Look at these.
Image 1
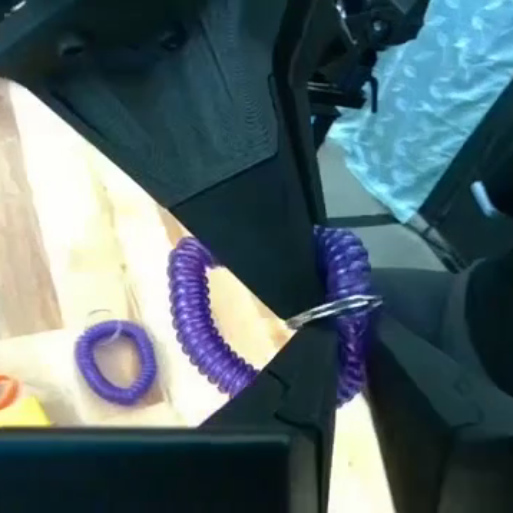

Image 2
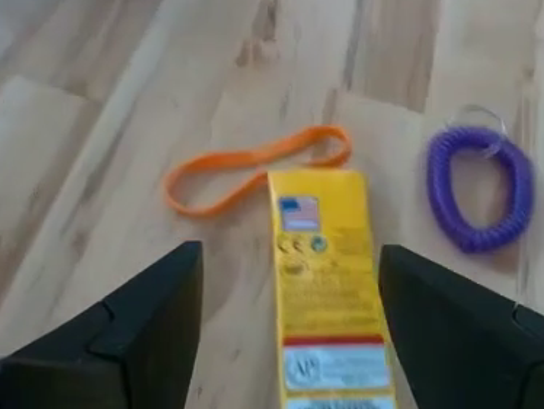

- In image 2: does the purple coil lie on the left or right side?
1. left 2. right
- 2. right
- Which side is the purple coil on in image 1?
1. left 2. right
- 1. left
